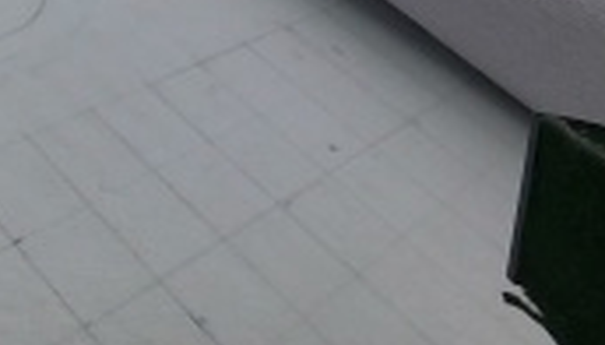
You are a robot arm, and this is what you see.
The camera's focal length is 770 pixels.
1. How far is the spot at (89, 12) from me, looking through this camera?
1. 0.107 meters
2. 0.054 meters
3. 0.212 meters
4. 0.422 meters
3.
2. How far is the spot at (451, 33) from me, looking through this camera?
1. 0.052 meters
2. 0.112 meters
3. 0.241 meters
3.
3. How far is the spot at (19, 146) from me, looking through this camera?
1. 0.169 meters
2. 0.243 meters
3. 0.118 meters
1.
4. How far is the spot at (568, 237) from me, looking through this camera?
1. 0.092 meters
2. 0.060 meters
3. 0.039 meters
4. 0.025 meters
1.
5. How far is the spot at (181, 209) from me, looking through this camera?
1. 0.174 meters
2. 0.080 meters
1.
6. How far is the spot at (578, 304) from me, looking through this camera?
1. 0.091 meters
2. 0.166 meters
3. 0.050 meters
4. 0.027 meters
1.
